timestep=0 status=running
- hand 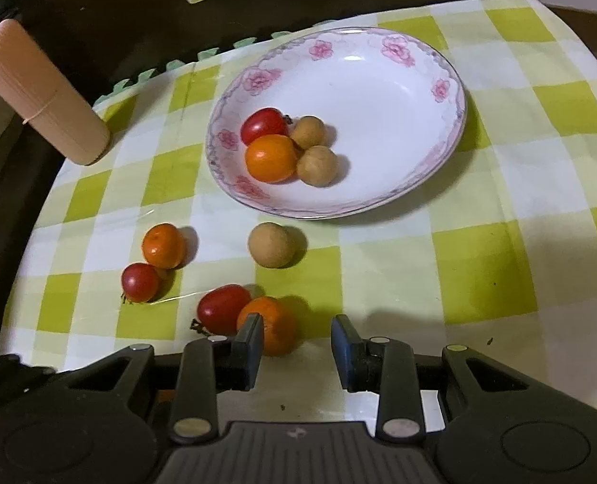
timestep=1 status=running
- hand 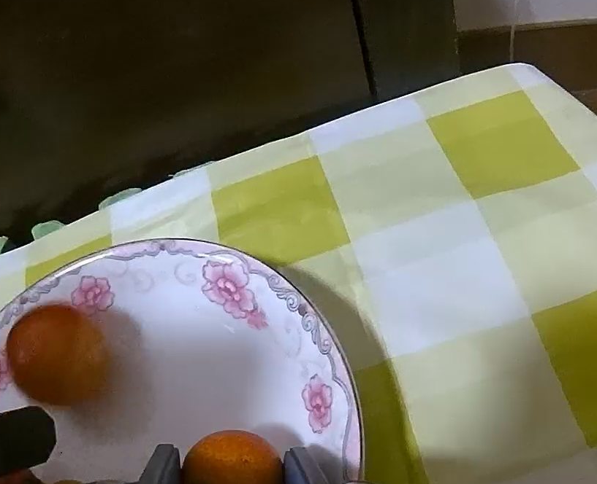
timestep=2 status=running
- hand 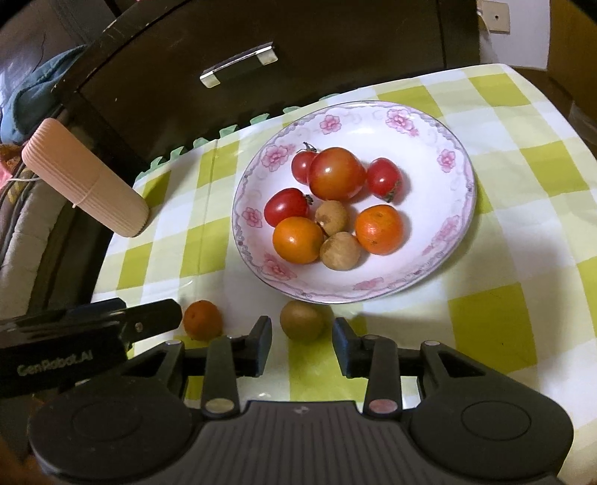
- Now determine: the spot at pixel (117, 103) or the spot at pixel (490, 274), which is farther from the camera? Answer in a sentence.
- Out of the spot at pixel (117, 103) and the spot at pixel (490, 274), the one further from the camera is the spot at pixel (117, 103).
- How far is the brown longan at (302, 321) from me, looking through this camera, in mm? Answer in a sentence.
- The camera sees the brown longan at (302, 321) at a depth of 173 mm.
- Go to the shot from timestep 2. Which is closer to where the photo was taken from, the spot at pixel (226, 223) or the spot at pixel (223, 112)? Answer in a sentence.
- In the depth comparison of the spot at pixel (226, 223) and the spot at pixel (223, 112), the closer one is the spot at pixel (226, 223).
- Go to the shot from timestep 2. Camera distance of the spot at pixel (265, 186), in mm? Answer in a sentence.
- The camera is separated from the spot at pixel (265, 186) by 236 mm.
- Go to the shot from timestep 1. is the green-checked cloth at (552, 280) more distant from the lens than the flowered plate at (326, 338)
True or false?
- true
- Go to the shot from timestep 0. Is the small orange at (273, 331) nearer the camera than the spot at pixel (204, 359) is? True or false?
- false
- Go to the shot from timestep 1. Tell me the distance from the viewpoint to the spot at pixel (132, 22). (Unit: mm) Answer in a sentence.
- The distance between the lens and the spot at pixel (132, 22) is 226 mm.
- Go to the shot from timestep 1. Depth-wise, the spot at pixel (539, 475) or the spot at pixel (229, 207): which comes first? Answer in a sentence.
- In the depth comparison of the spot at pixel (539, 475) and the spot at pixel (229, 207), the closer one is the spot at pixel (539, 475).
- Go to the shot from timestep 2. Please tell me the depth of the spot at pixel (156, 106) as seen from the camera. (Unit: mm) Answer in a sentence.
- The estimated depth of the spot at pixel (156, 106) from the camera is 295 mm.
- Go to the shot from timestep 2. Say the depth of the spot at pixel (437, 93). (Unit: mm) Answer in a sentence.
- The spot at pixel (437, 93) has a depth from the camera of 227 mm.
